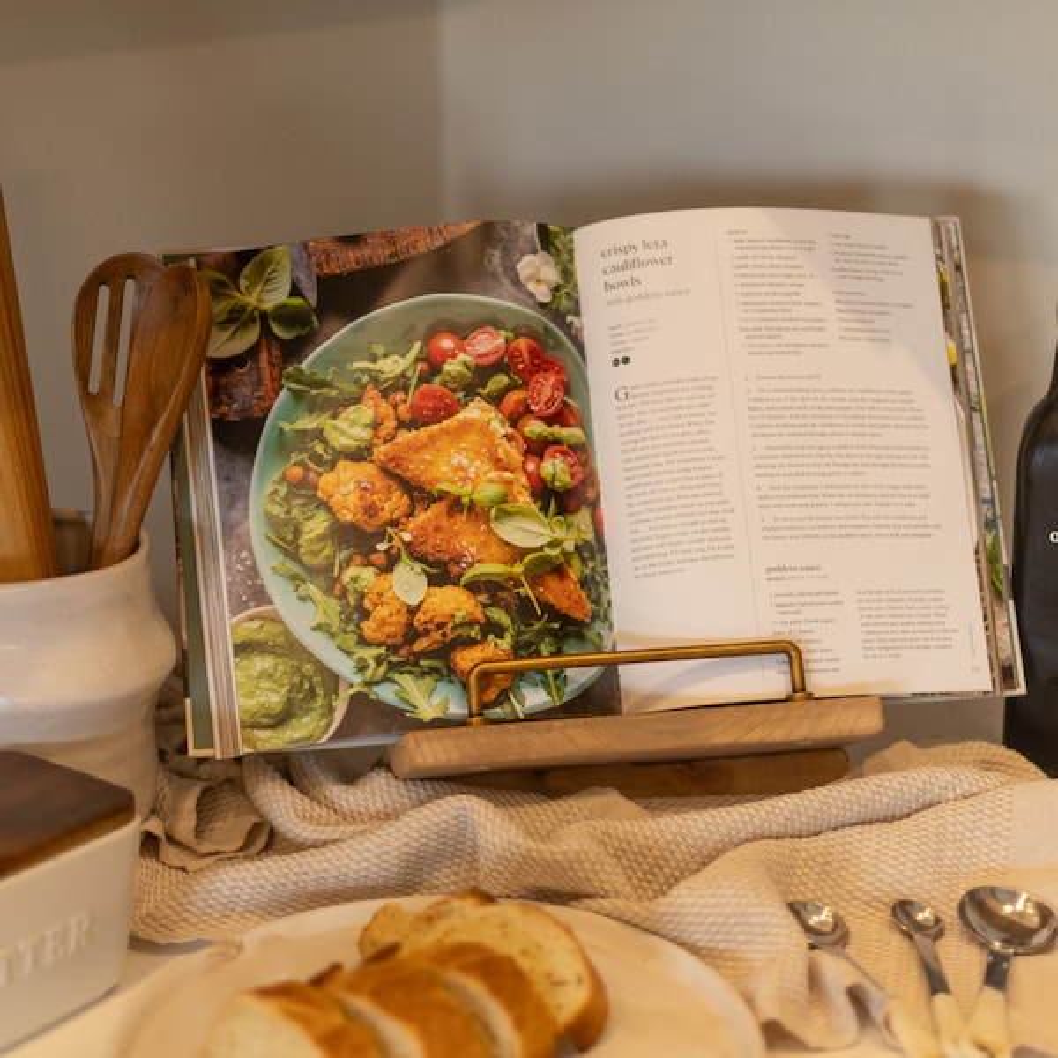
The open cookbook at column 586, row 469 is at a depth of 104 centimeters.
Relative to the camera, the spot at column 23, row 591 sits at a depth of 92 centimeters.
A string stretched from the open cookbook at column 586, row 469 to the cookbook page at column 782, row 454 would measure 10 centimeters.
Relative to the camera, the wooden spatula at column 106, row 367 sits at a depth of 100 centimeters.
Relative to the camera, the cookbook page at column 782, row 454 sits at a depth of 104 centimeters.
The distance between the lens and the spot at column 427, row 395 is 103 centimeters.
